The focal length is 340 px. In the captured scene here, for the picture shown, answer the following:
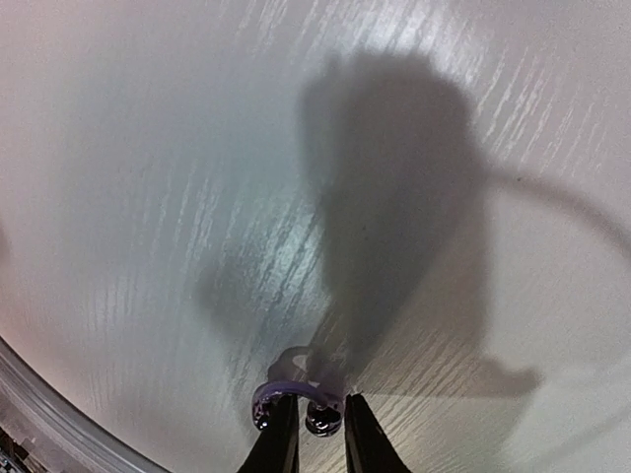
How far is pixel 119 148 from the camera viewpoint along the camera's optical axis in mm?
88

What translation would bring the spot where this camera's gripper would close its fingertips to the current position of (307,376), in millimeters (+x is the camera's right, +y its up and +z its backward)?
(-4, 6, -12)

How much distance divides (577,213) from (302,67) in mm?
76

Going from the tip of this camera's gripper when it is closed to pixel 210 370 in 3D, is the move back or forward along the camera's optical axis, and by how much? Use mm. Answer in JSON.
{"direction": "forward", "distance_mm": 22}

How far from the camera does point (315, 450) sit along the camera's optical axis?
12.4 centimetres

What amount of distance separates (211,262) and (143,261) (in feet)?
0.09

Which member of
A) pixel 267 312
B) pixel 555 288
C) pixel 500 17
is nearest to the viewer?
pixel 500 17

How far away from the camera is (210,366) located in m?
0.11

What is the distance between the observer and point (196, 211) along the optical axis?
90 millimetres

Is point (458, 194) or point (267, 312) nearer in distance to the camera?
point (458, 194)

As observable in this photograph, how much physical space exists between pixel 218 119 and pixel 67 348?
160mm

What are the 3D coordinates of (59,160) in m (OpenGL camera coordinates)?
(-0.094, 0.027, -0.096)

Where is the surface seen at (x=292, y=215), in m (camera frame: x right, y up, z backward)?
(-0.006, 0.005, -0.084)

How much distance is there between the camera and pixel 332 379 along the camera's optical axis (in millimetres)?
103

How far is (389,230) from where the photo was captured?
0.08 m

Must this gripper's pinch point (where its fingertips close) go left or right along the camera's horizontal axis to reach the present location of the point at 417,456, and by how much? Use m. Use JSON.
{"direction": "right", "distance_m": 0.040}

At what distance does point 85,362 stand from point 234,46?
171 mm

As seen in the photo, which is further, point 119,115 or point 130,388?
point 130,388

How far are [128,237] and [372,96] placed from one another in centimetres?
8.7

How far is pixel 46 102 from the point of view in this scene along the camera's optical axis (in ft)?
0.29

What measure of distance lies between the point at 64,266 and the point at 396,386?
0.459 feet

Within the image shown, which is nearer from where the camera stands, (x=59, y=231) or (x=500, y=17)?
(x=500, y=17)

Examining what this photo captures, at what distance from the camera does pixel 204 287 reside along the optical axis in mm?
100

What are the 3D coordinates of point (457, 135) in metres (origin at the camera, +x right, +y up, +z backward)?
(0.031, 0.022, -0.068)

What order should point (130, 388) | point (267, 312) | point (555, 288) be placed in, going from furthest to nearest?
point (130, 388)
point (267, 312)
point (555, 288)

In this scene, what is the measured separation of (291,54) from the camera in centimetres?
6.9

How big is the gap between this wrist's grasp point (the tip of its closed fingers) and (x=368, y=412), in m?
0.02
